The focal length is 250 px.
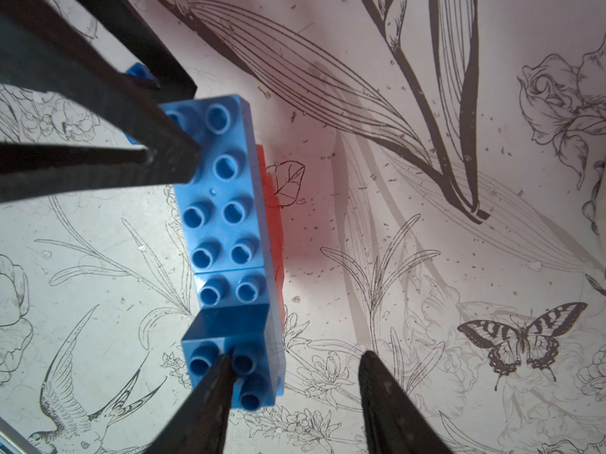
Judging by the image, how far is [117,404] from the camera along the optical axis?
8.82 inches

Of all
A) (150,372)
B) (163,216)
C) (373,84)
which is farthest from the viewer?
(150,372)

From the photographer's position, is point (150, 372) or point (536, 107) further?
point (150, 372)

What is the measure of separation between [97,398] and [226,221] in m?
0.243

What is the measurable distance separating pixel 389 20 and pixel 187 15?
4.82 inches

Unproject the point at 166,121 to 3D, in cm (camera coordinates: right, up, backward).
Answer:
(-4.0, 2.9, -7.3)

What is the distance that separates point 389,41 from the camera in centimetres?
15.4

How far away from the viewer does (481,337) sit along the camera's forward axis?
0.203m

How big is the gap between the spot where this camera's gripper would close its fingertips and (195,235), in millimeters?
62

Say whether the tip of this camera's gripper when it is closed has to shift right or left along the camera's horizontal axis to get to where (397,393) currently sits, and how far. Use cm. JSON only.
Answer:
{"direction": "right", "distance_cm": 2.8}

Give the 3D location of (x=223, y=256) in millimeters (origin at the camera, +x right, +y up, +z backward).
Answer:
(-33, -11, -105)

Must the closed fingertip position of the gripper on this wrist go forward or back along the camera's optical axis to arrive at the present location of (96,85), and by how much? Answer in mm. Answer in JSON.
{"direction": "back", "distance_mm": 38}

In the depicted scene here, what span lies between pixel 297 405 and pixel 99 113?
0.779 feet

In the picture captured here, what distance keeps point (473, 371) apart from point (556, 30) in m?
0.226

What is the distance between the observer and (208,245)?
10.2 centimetres

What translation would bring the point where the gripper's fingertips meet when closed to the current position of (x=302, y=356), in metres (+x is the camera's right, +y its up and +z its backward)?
(0.001, -0.049, -0.113)

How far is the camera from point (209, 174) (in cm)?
9.7

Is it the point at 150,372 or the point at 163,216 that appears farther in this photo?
the point at 150,372

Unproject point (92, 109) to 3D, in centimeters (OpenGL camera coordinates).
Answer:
(-5.1, 2.7, -6.1)

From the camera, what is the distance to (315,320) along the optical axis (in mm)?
201

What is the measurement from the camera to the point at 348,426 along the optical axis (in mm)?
226

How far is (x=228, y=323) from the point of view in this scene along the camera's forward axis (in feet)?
0.325

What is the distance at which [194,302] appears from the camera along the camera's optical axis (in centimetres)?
19.8

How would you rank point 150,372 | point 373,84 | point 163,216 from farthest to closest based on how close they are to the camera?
point 150,372 > point 163,216 > point 373,84

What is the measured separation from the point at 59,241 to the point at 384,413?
239 millimetres

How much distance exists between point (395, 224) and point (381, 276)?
1.51 inches

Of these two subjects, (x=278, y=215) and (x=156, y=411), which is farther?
(x=156, y=411)
